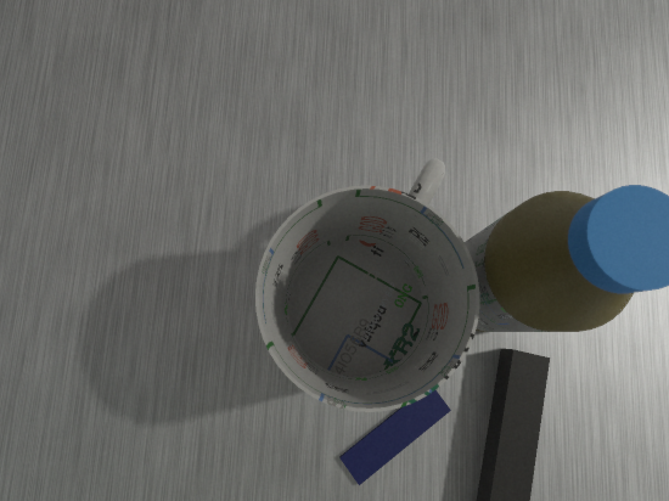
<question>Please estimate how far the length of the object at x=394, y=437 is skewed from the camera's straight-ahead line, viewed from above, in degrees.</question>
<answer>51 deg</answer>
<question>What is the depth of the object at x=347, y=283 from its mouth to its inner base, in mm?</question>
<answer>102 millimetres</answer>
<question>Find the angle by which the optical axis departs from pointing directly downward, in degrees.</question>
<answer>8 deg</answer>
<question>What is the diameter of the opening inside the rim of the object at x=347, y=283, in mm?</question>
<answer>81 millimetres</answer>
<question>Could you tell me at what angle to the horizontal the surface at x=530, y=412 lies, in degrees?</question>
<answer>0 deg</answer>
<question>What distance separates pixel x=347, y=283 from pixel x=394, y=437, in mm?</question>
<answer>84 millimetres</answer>
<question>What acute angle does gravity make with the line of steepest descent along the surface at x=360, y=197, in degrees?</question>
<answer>2 deg</answer>
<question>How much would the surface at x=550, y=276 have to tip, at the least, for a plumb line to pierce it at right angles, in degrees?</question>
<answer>68 deg</answer>
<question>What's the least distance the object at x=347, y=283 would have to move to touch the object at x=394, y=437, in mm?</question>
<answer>19 millimetres</answer>
